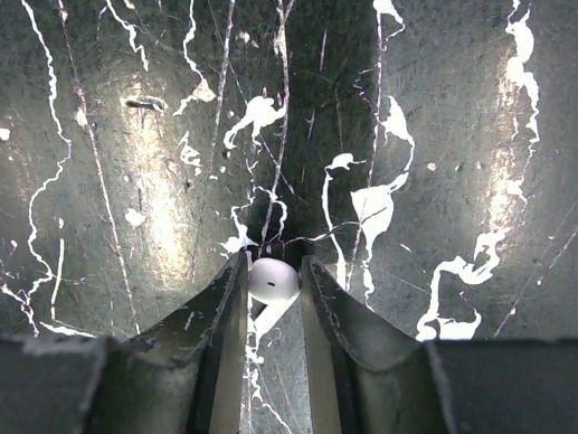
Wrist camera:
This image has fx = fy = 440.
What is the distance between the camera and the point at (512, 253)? Around 15.2 cm
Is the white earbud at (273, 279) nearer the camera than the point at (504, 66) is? Nope
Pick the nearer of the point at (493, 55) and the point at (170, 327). The point at (170, 327)
